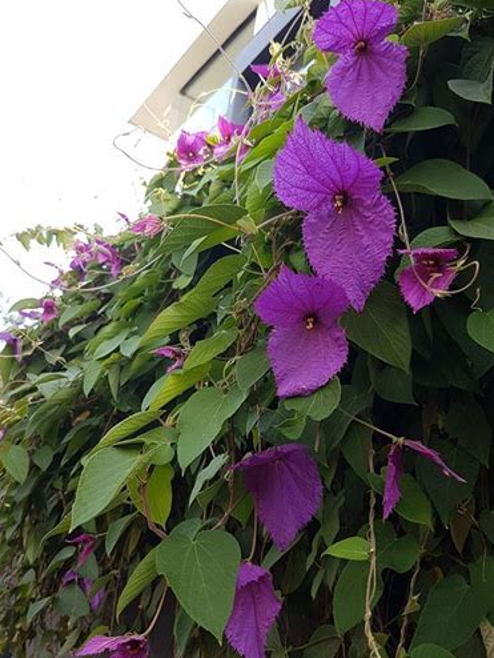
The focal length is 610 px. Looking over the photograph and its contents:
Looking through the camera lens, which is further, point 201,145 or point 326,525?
point 201,145

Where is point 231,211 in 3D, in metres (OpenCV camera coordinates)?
(-0.01, -0.09, 0.48)

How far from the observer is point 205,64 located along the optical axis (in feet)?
12.8

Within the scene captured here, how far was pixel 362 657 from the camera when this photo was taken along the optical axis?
50 centimetres

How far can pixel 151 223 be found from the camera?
3.33 feet

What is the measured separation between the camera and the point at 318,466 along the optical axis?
1.73ft

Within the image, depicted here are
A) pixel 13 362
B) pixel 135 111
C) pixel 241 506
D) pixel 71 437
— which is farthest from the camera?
pixel 135 111

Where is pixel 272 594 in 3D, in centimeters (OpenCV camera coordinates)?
(2, 20, 46)

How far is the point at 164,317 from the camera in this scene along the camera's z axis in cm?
55

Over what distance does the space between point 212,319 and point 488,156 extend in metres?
0.41

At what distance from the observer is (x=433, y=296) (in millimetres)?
413

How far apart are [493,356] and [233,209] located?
23cm

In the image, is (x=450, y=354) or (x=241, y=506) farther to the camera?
(x=241, y=506)

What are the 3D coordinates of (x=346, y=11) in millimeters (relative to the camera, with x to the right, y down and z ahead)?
(73, -233, 450)

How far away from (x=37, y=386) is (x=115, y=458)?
0.66m

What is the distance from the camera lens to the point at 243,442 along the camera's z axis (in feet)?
1.98

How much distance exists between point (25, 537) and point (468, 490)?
0.95 m

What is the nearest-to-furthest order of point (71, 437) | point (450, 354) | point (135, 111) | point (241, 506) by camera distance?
point (450, 354)
point (241, 506)
point (71, 437)
point (135, 111)

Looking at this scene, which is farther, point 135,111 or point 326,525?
point 135,111

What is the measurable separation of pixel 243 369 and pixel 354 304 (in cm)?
12

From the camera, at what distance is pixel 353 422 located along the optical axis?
49 cm

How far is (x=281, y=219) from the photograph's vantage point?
20.7 inches

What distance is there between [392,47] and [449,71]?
0.26 ft
